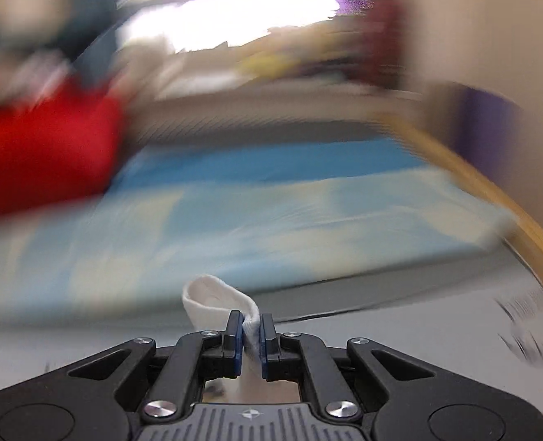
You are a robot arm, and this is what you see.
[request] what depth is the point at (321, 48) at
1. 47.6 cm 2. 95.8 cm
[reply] 2
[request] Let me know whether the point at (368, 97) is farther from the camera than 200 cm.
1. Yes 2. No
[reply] 2
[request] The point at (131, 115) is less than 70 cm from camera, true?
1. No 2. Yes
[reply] 1
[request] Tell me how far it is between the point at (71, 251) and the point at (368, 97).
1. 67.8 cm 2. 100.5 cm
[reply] 2
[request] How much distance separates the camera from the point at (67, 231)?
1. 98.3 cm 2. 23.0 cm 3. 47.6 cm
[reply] 3
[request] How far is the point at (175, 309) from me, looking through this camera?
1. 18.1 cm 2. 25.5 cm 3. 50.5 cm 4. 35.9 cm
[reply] 4
